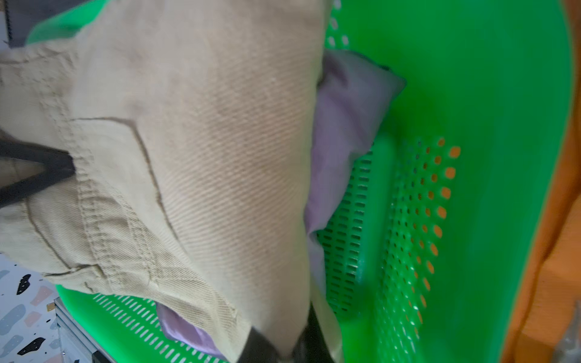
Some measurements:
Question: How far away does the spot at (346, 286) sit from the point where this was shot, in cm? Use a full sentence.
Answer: The depth of the spot at (346, 286) is 17.9 centimetres.

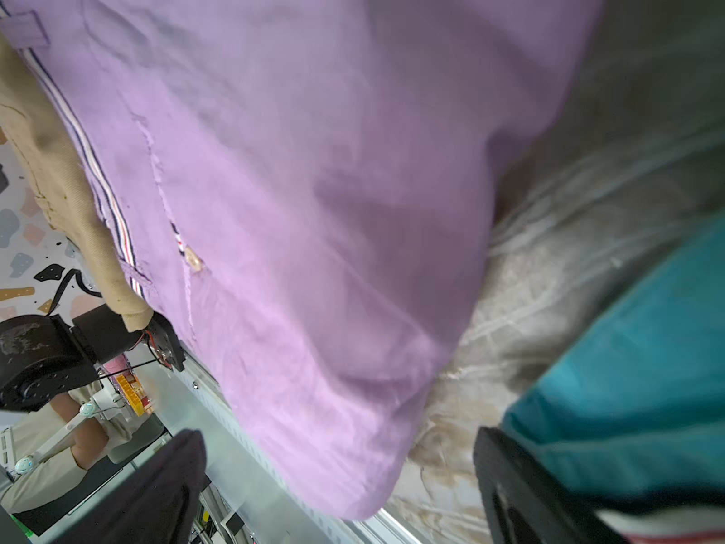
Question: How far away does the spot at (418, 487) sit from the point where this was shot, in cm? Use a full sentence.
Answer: The depth of the spot at (418, 487) is 16.9 centimetres.

